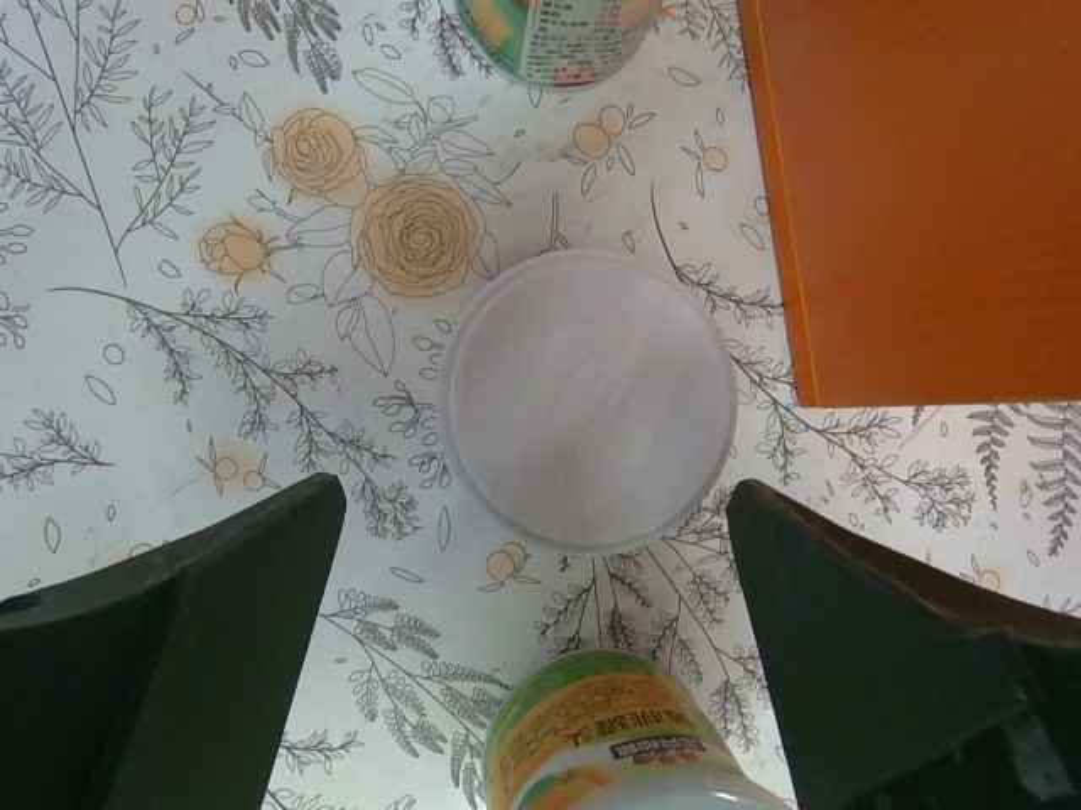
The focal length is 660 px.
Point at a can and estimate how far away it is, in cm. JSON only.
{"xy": [546, 43], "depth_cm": 18.3}
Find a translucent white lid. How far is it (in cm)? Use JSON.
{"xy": [586, 387], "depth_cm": 13.7}
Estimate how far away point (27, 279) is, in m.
0.193
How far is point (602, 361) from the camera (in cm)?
13.8
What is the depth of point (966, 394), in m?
0.147
